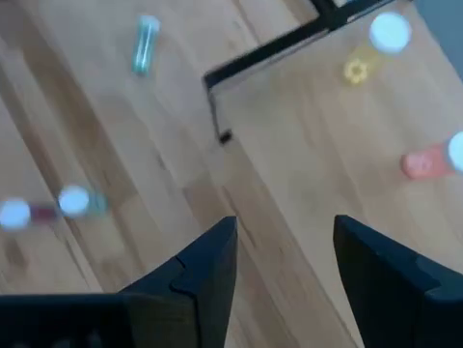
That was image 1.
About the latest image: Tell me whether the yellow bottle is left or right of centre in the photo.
right
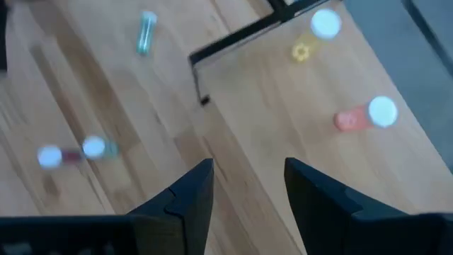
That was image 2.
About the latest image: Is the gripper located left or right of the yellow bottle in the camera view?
left
